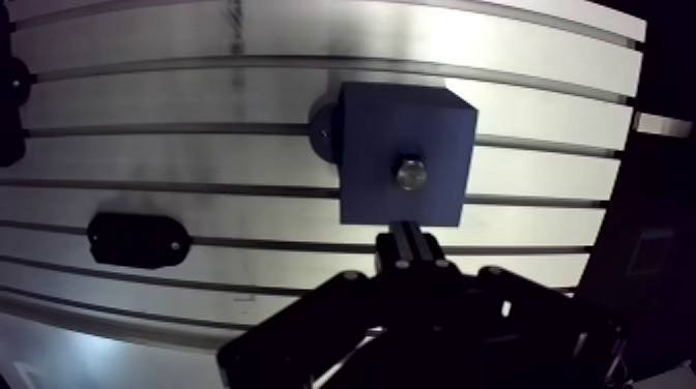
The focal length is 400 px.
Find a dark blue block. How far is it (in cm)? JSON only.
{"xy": [402, 120], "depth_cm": 20.9}
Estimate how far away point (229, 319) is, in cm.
36.7
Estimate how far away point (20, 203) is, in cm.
31.4
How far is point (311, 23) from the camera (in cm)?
25.0
